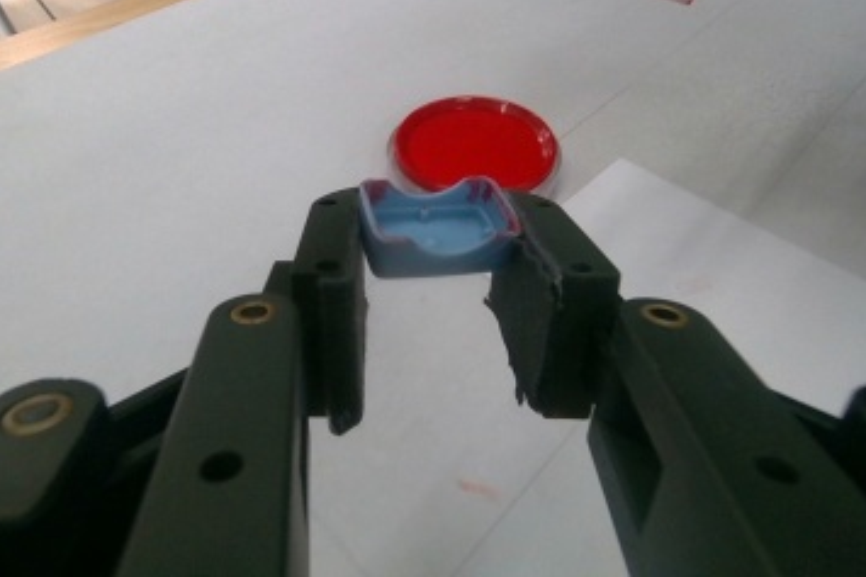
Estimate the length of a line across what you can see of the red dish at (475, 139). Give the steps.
Real span ≈ 7.5 cm
Opposite edges: (392, 144), (555, 141)
Apparent span = √((555 − 392)² + (144 − 141)²) = 163 px
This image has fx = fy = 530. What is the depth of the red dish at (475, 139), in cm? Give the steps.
Depth = focal length × real span ÷ apparent span = 530 × 7.5 ÷ 163 = 24.4 cm
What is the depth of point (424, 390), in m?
0.18
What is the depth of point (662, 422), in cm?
6.2
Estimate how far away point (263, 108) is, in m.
0.29
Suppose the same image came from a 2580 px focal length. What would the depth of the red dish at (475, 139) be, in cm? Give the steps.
Depth = focal length × real span ÷ apparent span = 2580 × 7.5 ÷ 163 = 118.7 cm
